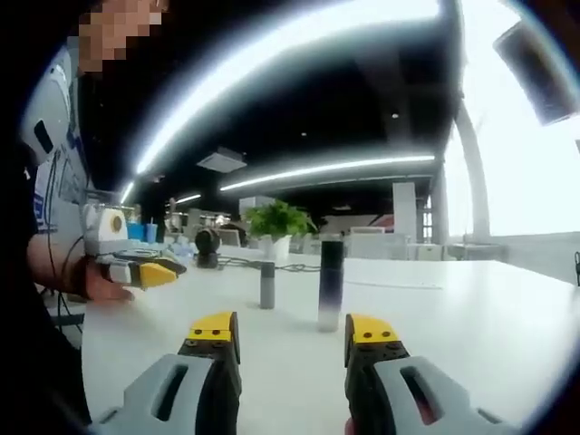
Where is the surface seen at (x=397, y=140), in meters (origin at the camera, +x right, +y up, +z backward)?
(1.764, 1.506, -2.887)

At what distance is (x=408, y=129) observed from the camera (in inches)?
99.59

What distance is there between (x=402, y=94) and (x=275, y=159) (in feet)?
9.225

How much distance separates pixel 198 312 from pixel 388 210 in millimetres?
5023

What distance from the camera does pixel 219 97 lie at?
208.1 centimetres

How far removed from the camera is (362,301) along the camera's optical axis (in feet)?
1.145

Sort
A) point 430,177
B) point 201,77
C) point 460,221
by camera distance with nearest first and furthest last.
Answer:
point 201,77, point 460,221, point 430,177

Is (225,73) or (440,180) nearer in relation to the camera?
(225,73)

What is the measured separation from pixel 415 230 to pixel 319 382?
4.870 m

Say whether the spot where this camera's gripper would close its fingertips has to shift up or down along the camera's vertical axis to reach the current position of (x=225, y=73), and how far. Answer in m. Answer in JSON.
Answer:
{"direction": "up", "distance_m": 1.830}

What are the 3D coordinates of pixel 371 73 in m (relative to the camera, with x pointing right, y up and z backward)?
(0.851, 1.772, -1.633)

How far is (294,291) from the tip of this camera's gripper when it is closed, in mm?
318

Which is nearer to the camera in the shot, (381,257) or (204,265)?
(204,265)

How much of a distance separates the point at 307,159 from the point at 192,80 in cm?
274.7

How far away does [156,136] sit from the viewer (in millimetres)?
2550

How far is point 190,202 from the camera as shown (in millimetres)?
4877

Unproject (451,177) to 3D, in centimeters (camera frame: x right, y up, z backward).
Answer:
(277.5, 85.1, -260.1)

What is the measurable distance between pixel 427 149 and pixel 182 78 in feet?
13.957

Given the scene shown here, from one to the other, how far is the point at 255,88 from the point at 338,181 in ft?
9.726

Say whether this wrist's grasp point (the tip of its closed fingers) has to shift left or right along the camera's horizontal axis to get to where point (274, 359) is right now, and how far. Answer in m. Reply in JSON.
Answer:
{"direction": "left", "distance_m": 0.036}

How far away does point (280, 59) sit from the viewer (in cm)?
155.0

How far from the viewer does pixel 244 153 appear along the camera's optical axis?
3.634 metres

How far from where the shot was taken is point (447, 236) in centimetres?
296.8

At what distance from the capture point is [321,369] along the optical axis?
142 mm

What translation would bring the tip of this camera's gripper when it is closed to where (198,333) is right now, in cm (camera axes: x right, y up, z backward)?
(-5.6, 0.7, 6.2)

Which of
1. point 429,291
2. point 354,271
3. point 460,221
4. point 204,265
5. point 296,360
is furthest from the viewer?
point 460,221

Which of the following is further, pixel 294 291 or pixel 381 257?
pixel 381 257
